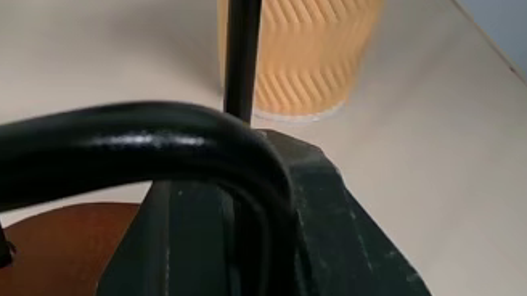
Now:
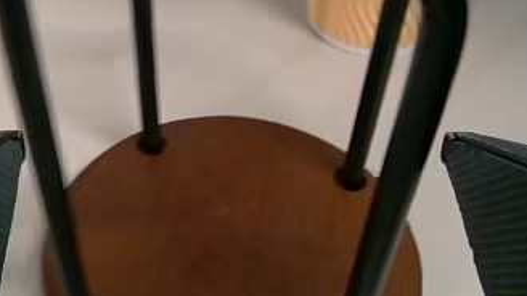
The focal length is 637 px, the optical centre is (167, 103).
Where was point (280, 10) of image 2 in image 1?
[189, 74]
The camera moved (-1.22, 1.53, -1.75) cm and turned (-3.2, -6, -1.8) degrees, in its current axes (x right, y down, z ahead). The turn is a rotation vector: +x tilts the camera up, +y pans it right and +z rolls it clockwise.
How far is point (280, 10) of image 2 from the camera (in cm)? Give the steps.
In image 1: (189, 74)
Lens distortion: small
Without the rotation = (189, 74) rotated by (3.2, 6, 1.8) degrees = (258, 40)
Shift in y = 40 - 10 = 30 px
Pixels from centre = 40 - 103 = -63 px
Depth = (focal length * move down - pixels from centre * move ahead) / shift = (637 * 1.53 - (-63) * (-1.75)) / 30 = (974.61 - 110.25) / 30 = 864.36 / 30 = 28.8 cm
